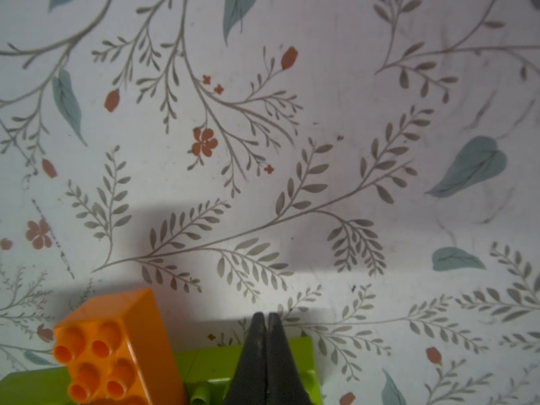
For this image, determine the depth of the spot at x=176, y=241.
About 119 mm from the camera.
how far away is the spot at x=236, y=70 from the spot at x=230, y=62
About 4 mm.
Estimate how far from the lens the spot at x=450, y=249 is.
Somewhere near 108 mm.
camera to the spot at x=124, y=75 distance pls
About 106 mm from the camera.
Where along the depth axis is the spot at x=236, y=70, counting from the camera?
Around 101 mm.
